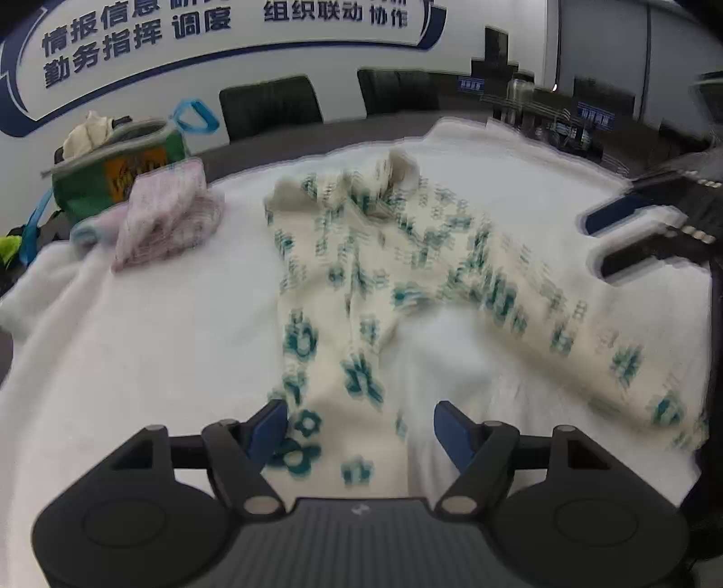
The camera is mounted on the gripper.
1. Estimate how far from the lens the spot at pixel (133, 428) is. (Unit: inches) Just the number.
6.6
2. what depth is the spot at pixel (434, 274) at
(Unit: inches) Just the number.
9.2
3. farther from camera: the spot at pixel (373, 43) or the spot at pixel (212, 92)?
spot at pixel (373, 43)
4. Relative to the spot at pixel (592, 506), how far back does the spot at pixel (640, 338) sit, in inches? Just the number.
5.9
